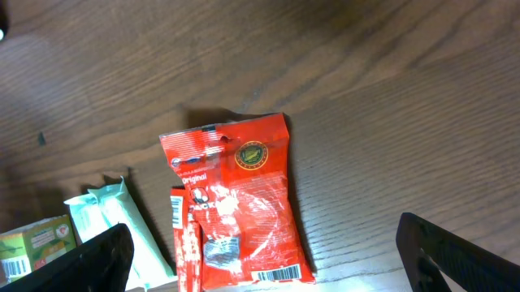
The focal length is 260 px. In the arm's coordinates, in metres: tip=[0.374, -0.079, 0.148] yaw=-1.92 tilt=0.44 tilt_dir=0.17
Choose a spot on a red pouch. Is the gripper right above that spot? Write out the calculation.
Red pouch: pixel (226, 157)
Going straight down, the gripper lands at: (296, 174)
Error right in the picture ≈ -0.058 m
Error up in the picture ≈ 0.017 m
Picture right, in the arm's axes = (cos(yaw), sin(yaw)) = (cos(-1.92), sin(-1.92)) = (-0.342, -0.940)
Picture up, in the arm's axes = (-sin(yaw), cos(yaw)) = (0.940, -0.342)
Move = error right × picture right + error up × picture up = -0.058 × (-0.342, -0.940) + 0.017 × (0.940, -0.342) = (0.036, 0.049) m
New position = tip + move = (0.374, -0.079) + (0.036, 0.049) = (0.410, -0.030) m
Length of the move = √(0.036² + 0.049²) = 0.061 m
Lined up (within 0.02 m)? 0.061 ≥ 0.02, so no
